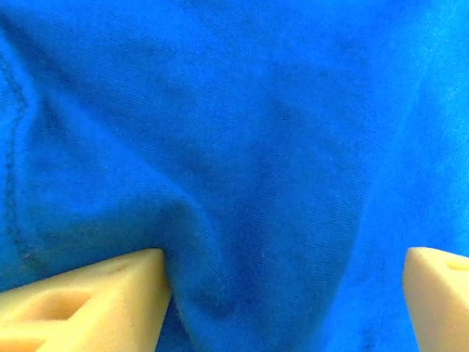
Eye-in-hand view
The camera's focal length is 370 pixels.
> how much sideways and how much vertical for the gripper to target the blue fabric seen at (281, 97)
left by 0.1 cm and up by 3.5 cm
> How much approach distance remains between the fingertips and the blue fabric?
approx. 3.0 cm
